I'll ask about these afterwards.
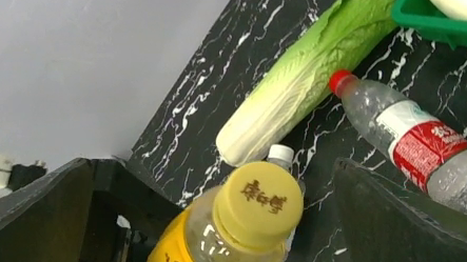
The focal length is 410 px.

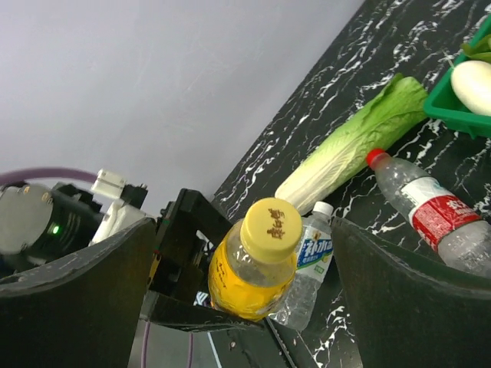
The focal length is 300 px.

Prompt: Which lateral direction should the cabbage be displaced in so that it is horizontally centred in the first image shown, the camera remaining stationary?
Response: Left.

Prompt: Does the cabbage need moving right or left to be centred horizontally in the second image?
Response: Left.

